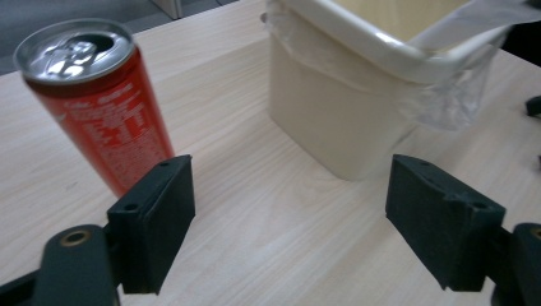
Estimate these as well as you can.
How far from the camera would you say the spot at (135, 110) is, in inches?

Maybe 6.1 in.

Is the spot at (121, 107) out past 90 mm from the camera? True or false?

true

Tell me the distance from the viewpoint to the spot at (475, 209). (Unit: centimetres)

Estimated at 6.4 cm.

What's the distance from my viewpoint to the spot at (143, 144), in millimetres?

The depth is 175 mm.

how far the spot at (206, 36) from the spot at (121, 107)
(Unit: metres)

Close to 0.310 m.

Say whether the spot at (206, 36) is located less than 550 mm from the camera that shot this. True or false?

true

